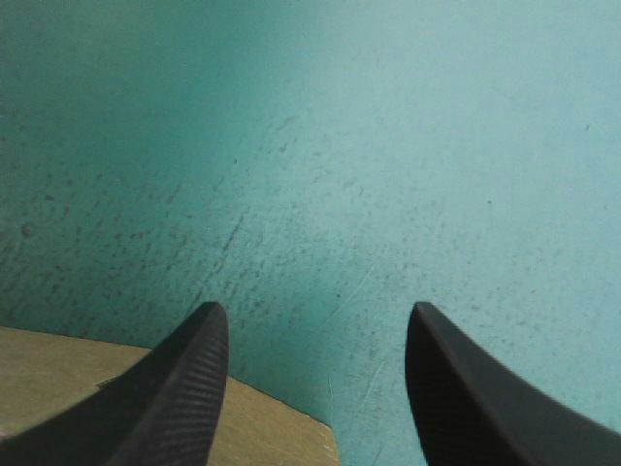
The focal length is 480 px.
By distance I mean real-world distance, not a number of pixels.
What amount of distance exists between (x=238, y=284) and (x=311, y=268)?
48 mm

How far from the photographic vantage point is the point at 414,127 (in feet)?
1.069

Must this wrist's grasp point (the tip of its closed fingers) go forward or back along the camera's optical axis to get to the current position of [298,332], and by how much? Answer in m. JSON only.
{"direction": "forward", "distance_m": 0.179}

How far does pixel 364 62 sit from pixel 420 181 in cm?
9.1

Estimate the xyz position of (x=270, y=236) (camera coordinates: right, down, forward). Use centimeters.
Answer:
(-2.6, 1.7, 31.2)

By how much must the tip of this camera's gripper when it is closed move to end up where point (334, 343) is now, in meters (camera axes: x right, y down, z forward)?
(0.014, 0.051, 0.178)

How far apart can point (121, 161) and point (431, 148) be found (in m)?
0.206

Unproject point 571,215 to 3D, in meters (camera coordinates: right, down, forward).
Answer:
(0.173, 0.003, 0.318)

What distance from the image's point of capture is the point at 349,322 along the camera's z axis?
0.303 meters

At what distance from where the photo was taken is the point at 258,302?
0.999 ft

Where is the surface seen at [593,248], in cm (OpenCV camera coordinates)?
(18.5, 2.4, 31.5)

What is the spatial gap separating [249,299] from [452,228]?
5.49 inches

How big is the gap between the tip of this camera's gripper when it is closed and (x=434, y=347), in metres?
0.035

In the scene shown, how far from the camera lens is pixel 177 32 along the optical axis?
0.332 metres

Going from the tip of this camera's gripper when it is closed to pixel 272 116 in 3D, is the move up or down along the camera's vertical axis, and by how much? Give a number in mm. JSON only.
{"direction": "up", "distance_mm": 96}

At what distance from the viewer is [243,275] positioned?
307mm

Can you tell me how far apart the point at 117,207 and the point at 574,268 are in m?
0.298

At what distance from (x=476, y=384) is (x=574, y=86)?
1.042 feet

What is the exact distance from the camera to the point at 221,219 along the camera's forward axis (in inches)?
12.31

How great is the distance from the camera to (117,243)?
308 mm

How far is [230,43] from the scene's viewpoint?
33.1 cm

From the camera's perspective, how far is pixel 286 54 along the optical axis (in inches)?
13.03
